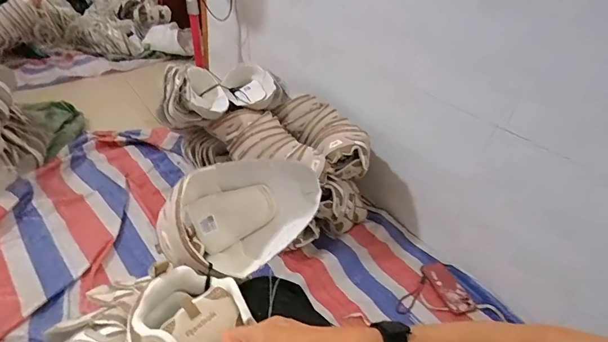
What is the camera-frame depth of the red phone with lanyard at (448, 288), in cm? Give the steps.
Opposite edges: (429, 263), (466, 312)
Actual size across the view ≈ 17.2 cm
Size in pixels = √((466 - 429)² + (312 - 263)²) = 61 px
Focal length ≈ 360 px
Depth = focal length × actual size / size in pixels = 360 × 17.2 / 61 = 101.5 cm
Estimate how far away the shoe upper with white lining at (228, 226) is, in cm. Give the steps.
Opposite edges: (157, 216), (314, 216)
Actual size across the view ≈ 24.2 cm
Size in pixels = 314 - 157 = 157 px
Depth = focal length × actual size / size in pixels = 360 × 24.2 / 157 = 55.5 cm
